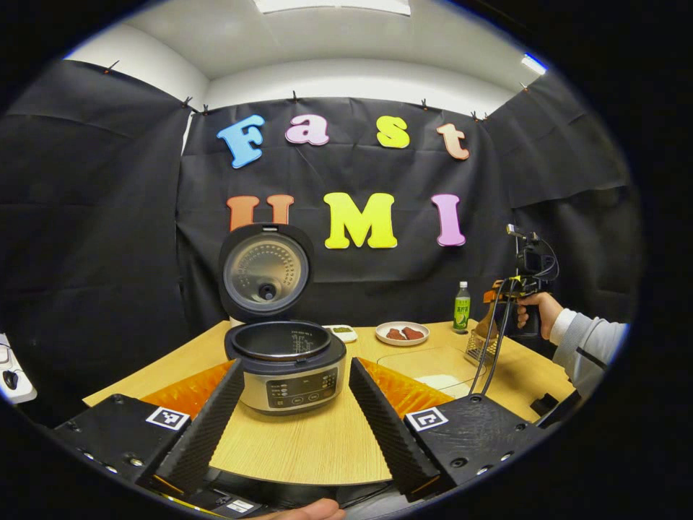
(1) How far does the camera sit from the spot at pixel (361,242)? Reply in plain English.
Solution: The camera is 110.9 centimeters from the spot at pixel (361,242).
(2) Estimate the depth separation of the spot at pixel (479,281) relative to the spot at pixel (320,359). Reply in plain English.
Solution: The spot at pixel (479,281) is farther by 75.1 centimeters.
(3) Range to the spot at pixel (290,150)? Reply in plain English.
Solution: 103.6 centimeters.
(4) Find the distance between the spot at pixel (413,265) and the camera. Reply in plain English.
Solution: Looks like 111.2 centimeters.
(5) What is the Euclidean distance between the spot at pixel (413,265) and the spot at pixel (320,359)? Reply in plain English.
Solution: About 87.2 centimeters apart.
